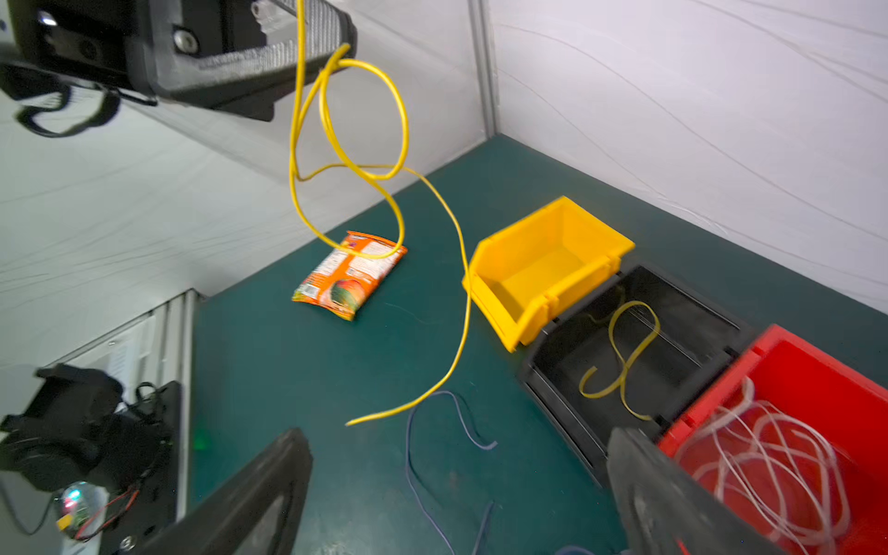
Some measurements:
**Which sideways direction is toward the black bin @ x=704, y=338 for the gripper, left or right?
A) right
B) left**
A) right

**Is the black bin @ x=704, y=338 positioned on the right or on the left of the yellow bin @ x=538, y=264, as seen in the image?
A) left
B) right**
B) right

